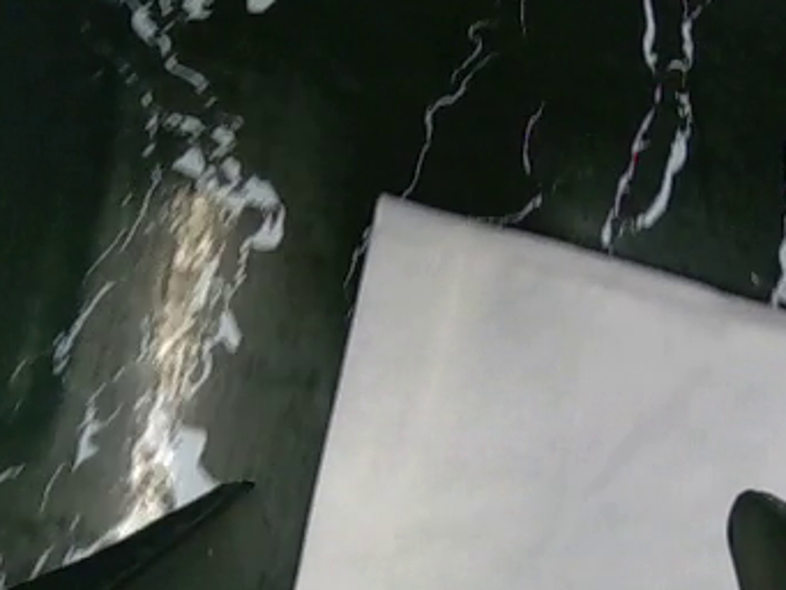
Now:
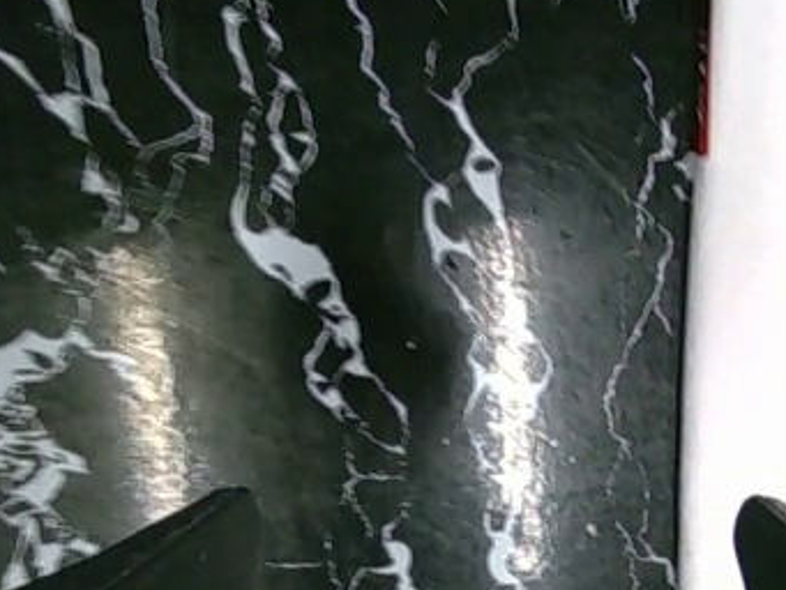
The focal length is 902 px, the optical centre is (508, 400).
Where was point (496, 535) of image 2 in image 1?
out of view
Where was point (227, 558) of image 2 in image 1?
on the gripper
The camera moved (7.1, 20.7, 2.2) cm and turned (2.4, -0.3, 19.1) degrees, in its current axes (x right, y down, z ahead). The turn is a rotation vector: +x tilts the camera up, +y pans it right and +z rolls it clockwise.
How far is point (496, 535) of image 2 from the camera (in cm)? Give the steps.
In image 1: out of view, so can't triangulate
Estimated depth: about 29.0 cm
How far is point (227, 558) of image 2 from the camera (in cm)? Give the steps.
In image 1: it moves with the camera, so can't triangulate
Estimated depth: about 13.5 cm
